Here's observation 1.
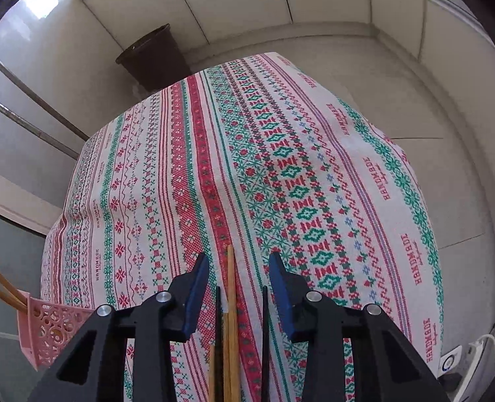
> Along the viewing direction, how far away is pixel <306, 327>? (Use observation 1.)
64 mm.
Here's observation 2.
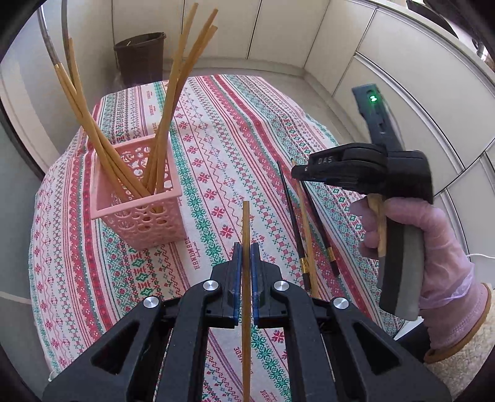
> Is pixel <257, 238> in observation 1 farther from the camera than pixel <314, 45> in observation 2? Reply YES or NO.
NO.
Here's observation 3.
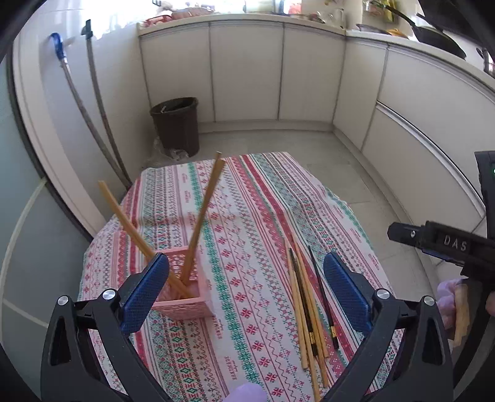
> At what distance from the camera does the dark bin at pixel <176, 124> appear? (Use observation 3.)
816 mm.
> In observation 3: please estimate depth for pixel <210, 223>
375 mm.
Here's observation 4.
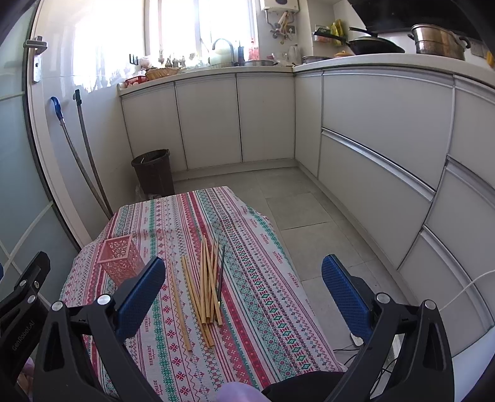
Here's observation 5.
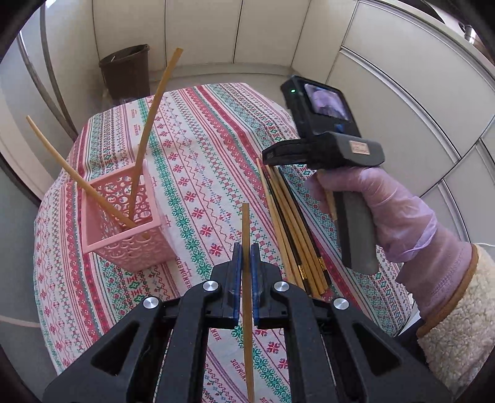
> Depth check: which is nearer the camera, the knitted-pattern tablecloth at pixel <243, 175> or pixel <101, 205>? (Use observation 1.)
The knitted-pattern tablecloth at pixel <243, 175>.
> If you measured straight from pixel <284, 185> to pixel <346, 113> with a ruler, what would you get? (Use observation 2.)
838 mm.
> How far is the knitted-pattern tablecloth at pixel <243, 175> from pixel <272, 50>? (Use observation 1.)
849 mm.
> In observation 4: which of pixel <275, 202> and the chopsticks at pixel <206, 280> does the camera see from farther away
Pixel <275, 202>.
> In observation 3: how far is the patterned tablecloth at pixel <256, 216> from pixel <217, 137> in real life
916 mm.
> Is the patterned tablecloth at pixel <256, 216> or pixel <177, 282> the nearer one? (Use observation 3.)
Pixel <177, 282>.
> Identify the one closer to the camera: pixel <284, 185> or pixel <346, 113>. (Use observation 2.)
Pixel <284, 185>.
